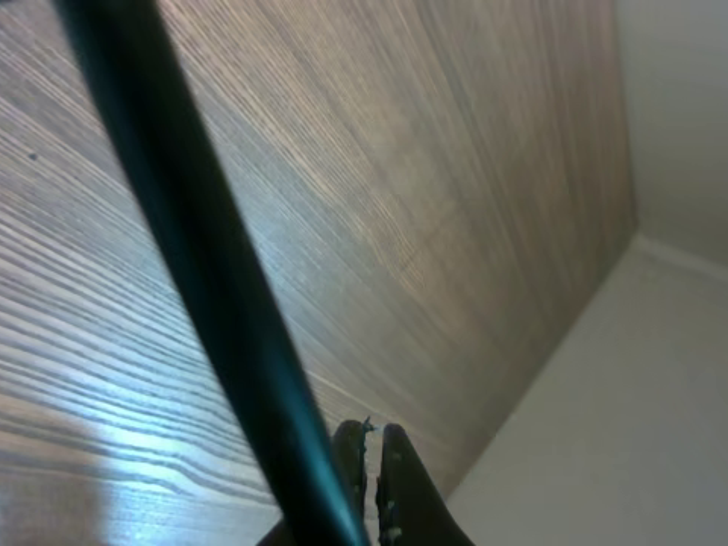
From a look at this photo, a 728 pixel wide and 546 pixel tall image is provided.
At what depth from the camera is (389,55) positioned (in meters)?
0.37

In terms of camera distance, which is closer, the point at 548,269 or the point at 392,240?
the point at 392,240

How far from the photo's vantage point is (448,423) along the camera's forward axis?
68.6 cm

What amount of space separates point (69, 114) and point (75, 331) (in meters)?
0.13

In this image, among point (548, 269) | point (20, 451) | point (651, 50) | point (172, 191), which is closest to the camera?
point (172, 191)

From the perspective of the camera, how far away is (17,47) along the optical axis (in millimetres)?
233

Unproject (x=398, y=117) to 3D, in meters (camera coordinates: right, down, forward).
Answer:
(0.028, -0.126, 0.399)

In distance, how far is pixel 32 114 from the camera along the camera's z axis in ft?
0.81

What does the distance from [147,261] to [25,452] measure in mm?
146

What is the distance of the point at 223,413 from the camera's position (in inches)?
16.25

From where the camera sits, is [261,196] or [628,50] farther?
[628,50]

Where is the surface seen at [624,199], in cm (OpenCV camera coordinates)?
(40.3, -11.4, 75.0)

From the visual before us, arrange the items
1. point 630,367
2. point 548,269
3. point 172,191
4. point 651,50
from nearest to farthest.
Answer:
1. point 172,191
2. point 651,50
3. point 548,269
4. point 630,367

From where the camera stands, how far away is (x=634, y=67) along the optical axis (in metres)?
0.57

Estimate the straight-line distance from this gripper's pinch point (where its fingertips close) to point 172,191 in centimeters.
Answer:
6.4

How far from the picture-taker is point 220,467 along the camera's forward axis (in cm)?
43.7

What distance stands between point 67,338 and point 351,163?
0.754 feet

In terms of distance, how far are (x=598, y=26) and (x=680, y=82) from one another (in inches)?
4.79

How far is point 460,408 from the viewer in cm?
69.0

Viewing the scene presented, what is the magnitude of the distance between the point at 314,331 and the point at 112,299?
0.575 feet

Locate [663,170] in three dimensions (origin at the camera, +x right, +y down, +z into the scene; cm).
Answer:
(42.1, -14.4, 67.6)

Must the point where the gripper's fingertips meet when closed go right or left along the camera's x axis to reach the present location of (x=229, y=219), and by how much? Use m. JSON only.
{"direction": "left", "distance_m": 0.017}

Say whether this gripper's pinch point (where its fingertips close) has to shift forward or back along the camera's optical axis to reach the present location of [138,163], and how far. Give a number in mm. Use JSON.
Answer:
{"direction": "back", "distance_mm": 42}

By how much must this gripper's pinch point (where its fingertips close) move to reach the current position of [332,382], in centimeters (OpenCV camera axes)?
(-3.2, 7.4, 39.1)

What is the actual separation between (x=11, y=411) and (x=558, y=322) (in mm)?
719

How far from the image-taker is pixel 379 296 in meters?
0.48
